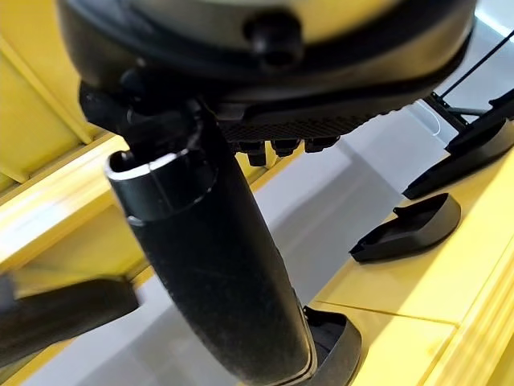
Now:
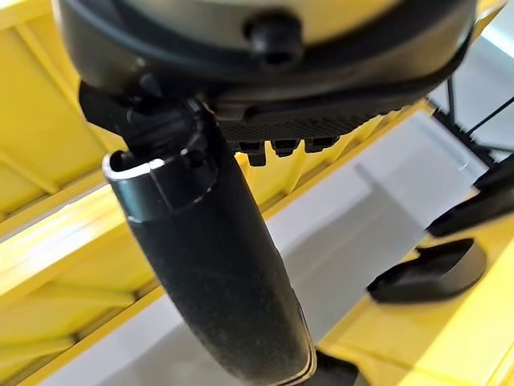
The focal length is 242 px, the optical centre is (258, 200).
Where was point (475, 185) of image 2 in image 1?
[447, 147]
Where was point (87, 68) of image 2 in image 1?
on the gripper
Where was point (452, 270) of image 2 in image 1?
[429, 223]
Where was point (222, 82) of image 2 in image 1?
on the gripper
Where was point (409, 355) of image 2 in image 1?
[392, 304]
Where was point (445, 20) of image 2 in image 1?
on the gripper
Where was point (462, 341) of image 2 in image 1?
[440, 285]
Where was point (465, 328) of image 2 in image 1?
[442, 274]
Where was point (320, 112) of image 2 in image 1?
on the gripper
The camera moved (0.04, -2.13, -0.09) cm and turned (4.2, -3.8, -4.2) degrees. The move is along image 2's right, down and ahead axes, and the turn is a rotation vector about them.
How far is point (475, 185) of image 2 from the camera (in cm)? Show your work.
In image 1: (447, 147)
Lens distortion: small
With the camera's turn undone = (447, 147) rotated by (-4.2, 3.8, 4.2) degrees = (475, 178)
Parallax in y = 178 - 185 = -7 px, too small to triangulate
Estimated depth ≈ 63.4 cm
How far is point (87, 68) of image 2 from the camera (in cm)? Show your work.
In image 1: it moves with the camera, so can't triangulate
Estimated depth ≈ 5.3 cm
